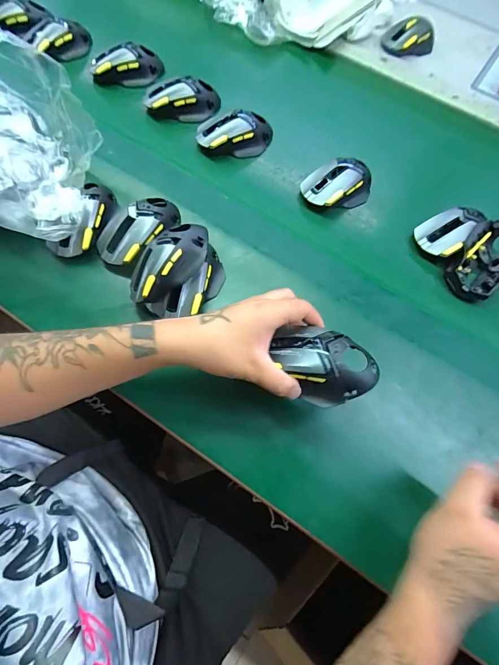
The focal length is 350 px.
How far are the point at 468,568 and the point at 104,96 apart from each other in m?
0.751

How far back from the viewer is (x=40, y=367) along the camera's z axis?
31.8 cm

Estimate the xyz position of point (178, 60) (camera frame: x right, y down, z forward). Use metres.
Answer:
(-0.161, -0.618, 0.802)

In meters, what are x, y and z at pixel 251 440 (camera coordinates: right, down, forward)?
(0.002, 0.119, 0.389)

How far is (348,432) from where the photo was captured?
0.393 meters

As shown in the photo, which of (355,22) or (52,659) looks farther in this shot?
(355,22)

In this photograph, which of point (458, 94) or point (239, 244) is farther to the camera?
point (458, 94)

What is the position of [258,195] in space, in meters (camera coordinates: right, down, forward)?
(0.013, -0.198, 0.512)

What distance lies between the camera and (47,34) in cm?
57.2

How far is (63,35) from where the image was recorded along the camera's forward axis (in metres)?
0.570

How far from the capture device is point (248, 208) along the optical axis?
0.501 meters

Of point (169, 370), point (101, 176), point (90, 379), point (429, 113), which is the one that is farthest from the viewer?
point (429, 113)

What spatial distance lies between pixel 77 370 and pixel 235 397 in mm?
175

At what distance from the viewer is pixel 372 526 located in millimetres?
357

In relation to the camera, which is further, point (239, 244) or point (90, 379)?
point (239, 244)

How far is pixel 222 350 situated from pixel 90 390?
140 mm

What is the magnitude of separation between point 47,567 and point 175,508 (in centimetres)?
22.9

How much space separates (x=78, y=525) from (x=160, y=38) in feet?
3.137

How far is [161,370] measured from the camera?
0.435 metres

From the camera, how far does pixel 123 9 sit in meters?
0.787

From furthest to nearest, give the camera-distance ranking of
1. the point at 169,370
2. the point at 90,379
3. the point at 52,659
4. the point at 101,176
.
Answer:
the point at 101,176
the point at 169,370
the point at 90,379
the point at 52,659

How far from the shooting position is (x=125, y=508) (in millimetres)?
417

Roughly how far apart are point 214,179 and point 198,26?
39.3cm
